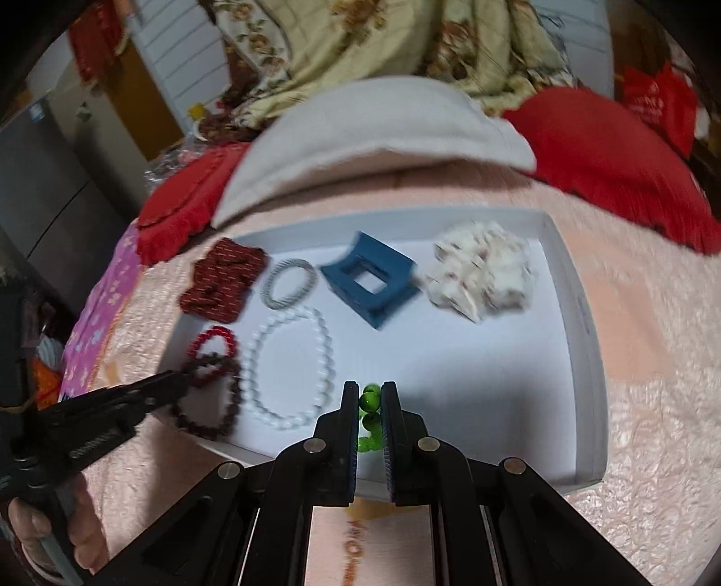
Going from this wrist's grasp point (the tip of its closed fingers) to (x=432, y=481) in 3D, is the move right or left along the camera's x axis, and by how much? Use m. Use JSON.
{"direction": "right", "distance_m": 0.017}

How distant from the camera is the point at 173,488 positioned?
0.167 metres

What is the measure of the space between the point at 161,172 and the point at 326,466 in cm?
99.2

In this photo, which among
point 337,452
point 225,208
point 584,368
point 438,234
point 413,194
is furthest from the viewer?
point 225,208

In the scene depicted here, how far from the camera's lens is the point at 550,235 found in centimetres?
18.2

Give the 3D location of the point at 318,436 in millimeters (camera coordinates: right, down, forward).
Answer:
(-14, 37, 82)

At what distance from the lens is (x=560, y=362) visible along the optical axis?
0.491 feet

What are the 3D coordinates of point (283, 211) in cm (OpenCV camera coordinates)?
(-10.6, -14.6, 34.1)

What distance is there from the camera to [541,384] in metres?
0.147

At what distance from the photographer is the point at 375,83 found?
0.279 m

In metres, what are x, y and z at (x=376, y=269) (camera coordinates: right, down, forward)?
(0.010, -0.038, 0.205)

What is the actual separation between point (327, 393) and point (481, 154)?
0.829 feet

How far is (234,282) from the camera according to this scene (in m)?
0.248

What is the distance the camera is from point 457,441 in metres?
0.146

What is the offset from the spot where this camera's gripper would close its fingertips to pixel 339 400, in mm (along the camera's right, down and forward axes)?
(-17, 18, 52)

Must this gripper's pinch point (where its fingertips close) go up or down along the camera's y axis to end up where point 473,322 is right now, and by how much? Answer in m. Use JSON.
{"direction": "up", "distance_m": 0.035}

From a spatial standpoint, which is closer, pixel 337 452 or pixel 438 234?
pixel 337 452

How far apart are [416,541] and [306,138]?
0.390 m

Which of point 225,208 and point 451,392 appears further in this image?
point 225,208

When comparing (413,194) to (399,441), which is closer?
(399,441)

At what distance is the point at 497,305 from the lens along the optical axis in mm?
165

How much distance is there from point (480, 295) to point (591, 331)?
77mm

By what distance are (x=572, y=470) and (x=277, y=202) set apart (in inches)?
17.02

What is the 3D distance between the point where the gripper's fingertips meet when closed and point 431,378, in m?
0.060

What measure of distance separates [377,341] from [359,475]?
0.302ft

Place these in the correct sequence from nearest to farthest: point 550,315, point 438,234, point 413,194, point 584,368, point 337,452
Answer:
point 337,452, point 584,368, point 550,315, point 438,234, point 413,194

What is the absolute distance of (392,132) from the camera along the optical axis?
239 millimetres
